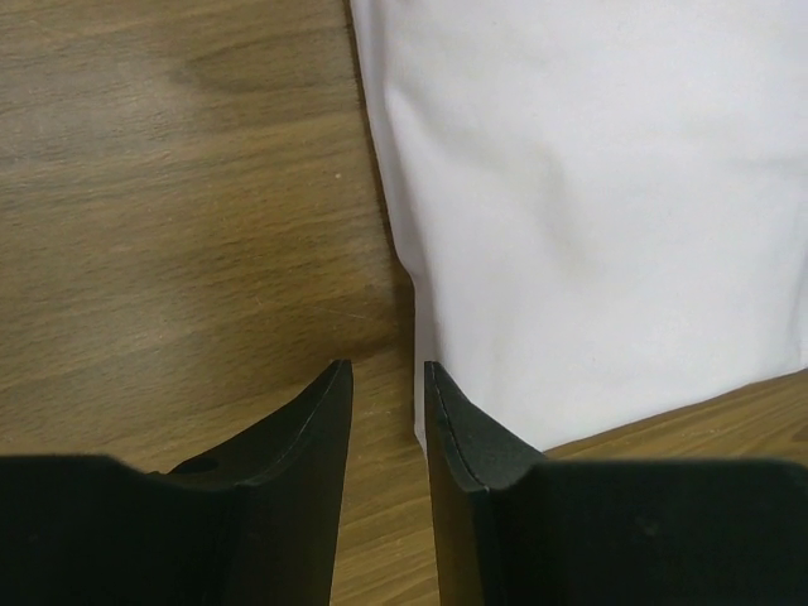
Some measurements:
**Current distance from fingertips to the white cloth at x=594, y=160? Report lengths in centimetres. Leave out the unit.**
9.2

